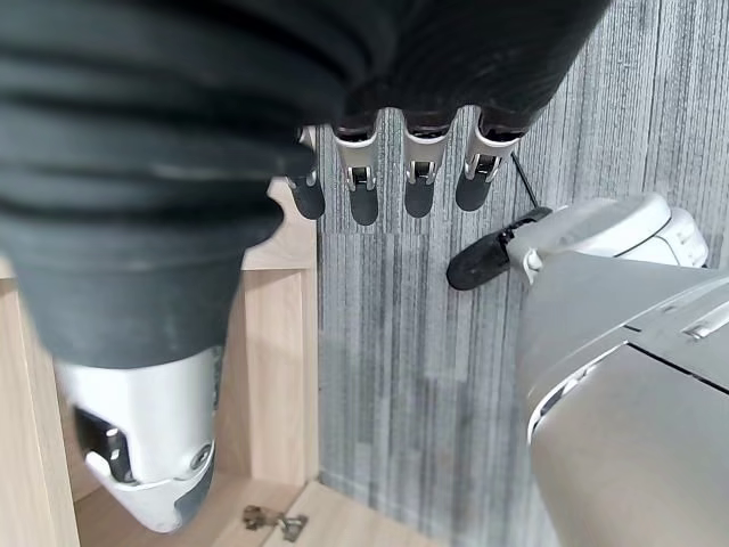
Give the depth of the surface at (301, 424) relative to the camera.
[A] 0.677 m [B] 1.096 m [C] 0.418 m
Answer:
[A]
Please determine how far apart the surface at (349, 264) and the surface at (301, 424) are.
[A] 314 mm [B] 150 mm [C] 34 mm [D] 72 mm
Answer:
[A]
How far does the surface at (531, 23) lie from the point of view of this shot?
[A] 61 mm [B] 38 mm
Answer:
[A]
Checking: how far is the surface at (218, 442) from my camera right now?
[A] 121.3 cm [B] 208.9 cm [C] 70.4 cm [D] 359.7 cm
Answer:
[C]
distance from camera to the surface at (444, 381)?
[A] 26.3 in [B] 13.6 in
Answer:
[A]
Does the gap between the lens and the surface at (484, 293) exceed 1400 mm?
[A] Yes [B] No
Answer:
[B]
